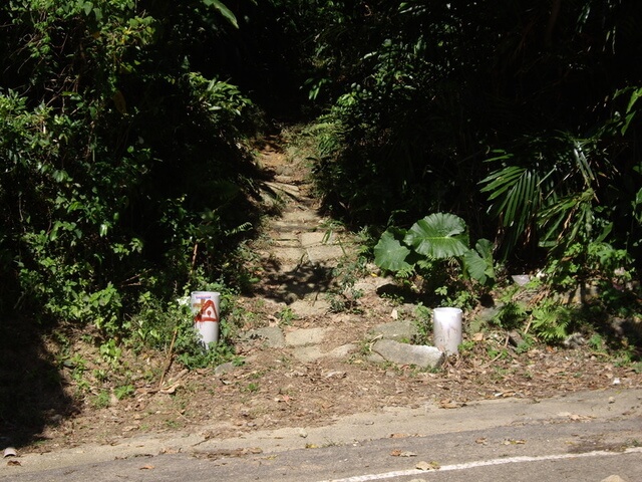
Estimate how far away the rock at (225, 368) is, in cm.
683.6
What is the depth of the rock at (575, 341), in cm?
725.2
